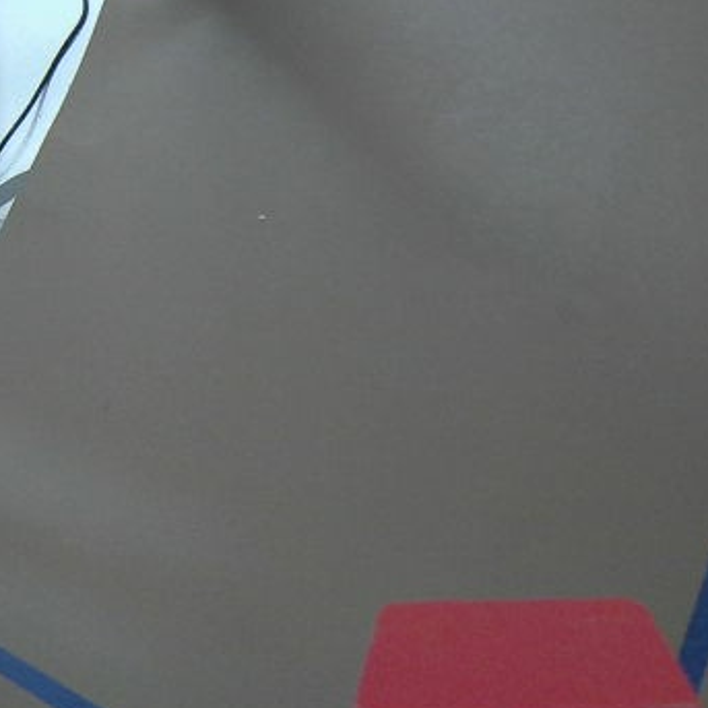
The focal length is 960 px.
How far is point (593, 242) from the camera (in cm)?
39.3
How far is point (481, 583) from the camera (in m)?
0.363
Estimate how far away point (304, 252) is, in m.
0.435
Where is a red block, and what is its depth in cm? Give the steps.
Pixel: (541, 700)
Opposite edges: (358, 701), (696, 701)
Size in the image = 696 - 358 = 338 px
True size ≈ 4.3 cm
Depth = focal length × true size / size in the image = 960 × 4.3 / 338 = 12.2 cm
